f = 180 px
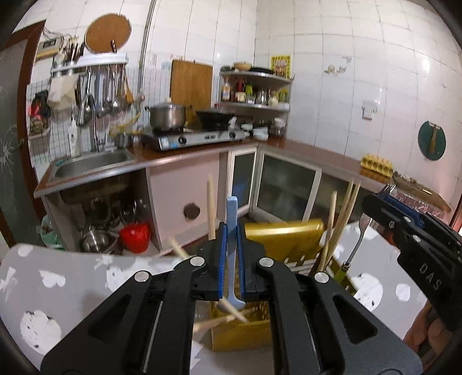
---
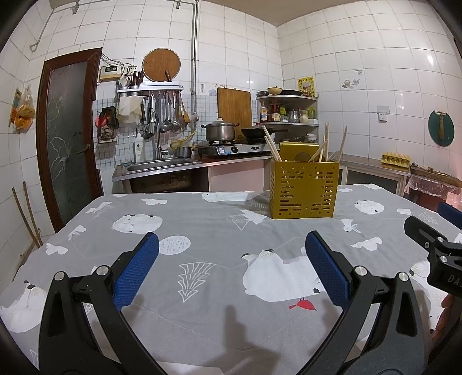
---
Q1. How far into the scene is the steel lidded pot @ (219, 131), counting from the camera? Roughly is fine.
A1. From the viewpoint of this photo, the steel lidded pot @ (219, 131) is 138 cm away.

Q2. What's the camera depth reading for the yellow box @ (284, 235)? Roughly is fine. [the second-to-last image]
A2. From where the picture was taken, the yellow box @ (284, 235) is about 17 cm away.

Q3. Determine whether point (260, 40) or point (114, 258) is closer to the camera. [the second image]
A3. Comparing point (260, 40) with point (114, 258), the nearer to the camera is point (114, 258).

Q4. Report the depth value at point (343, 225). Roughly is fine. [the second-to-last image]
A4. The distance between the lens and point (343, 225) is 17 cm.

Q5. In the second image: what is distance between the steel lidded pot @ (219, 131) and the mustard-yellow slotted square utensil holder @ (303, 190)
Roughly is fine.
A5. The straight-line distance between the steel lidded pot @ (219, 131) and the mustard-yellow slotted square utensil holder @ (303, 190) is 113 cm.

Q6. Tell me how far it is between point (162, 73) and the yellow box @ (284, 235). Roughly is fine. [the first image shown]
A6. distance from point (162, 73) to the yellow box @ (284, 235) is roughly 151 cm

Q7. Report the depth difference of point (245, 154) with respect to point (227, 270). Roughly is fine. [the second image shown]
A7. With point (227, 270) set to zero depth, point (245, 154) sits at 119 cm.

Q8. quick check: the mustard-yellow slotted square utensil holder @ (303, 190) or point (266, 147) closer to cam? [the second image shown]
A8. Comparing the mustard-yellow slotted square utensil holder @ (303, 190) with point (266, 147), the nearer to the camera is the mustard-yellow slotted square utensil holder @ (303, 190).

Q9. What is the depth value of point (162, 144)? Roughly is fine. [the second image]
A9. Point (162, 144) is at a depth of 146 cm.

